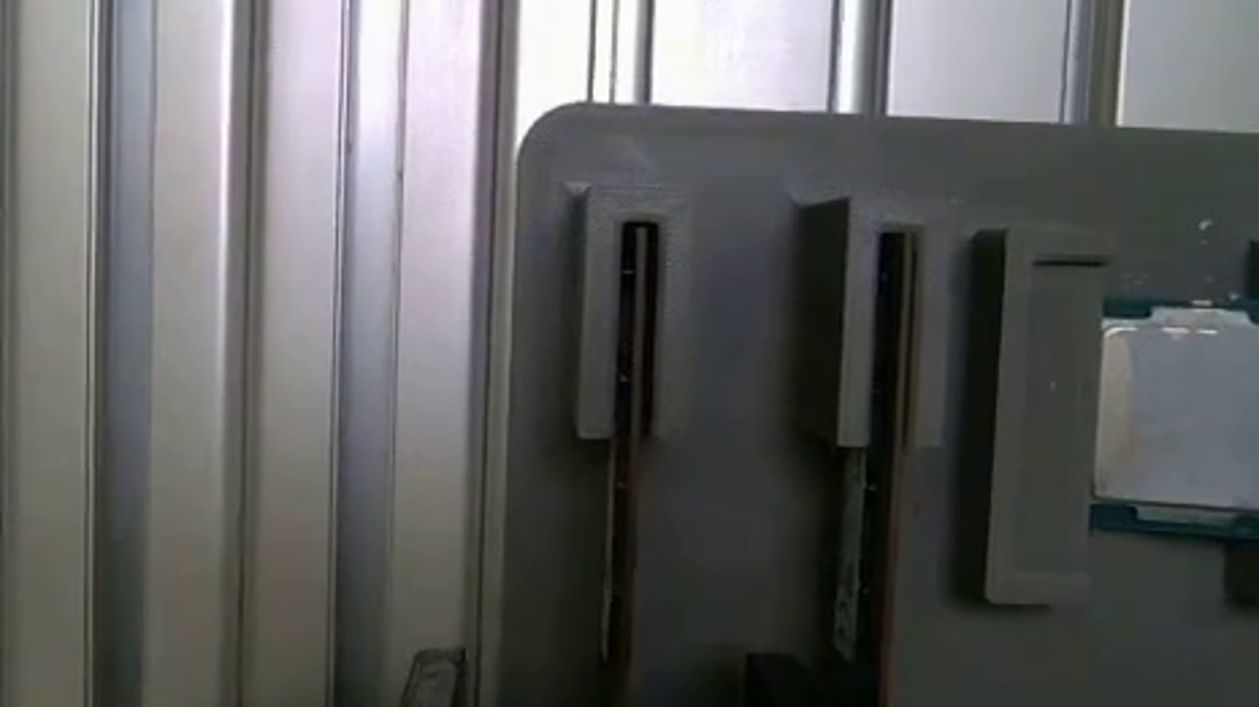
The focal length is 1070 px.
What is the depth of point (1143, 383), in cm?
16.2
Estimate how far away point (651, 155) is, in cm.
16.4
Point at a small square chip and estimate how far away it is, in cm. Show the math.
Pixel: (1214, 418)
Endpoints: (1204, 534), (1221, 304)
Span in pixels = sqrt((1221 - 1204)^2 + (534 - 304)^2) = 231 px
Actual span ≈ 3.6 cm
Depth = focal length * actual span / span in pixels = 1070 * 3.6 / 231 = 16.7 cm
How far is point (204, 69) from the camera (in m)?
0.166
